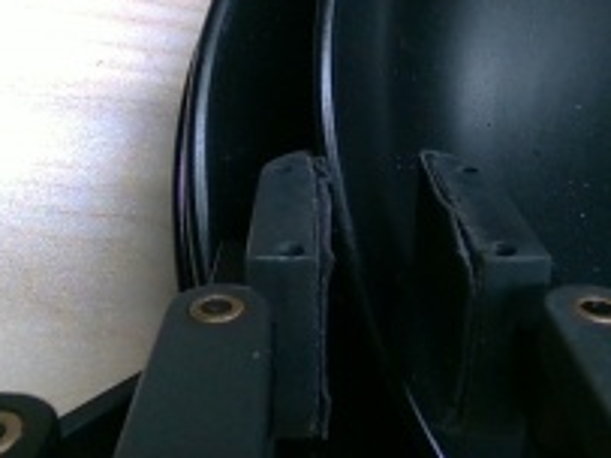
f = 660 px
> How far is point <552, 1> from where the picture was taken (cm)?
The depth is 16.2 cm.
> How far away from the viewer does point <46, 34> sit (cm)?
Maybe 13.6 cm.
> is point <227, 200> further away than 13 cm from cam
no
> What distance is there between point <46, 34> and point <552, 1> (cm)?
My estimate is 12.2 cm.
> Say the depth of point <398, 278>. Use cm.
Roughly 10.0 cm.
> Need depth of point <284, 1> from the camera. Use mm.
Approximately 111 mm.
